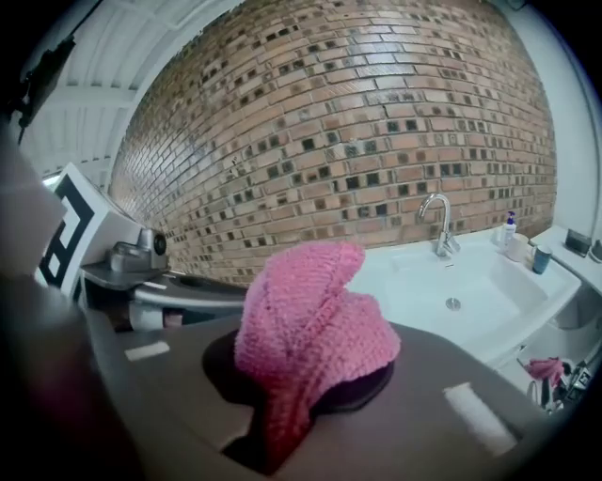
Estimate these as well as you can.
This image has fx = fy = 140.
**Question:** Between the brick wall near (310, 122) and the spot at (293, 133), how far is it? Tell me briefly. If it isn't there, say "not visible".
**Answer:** Close to 7.7 centimeters.

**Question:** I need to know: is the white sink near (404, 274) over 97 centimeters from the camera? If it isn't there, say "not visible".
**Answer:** No.

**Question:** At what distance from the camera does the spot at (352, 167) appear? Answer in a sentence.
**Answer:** It's 47.8 centimeters away.

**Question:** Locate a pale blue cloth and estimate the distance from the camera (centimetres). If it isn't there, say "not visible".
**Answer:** not visible

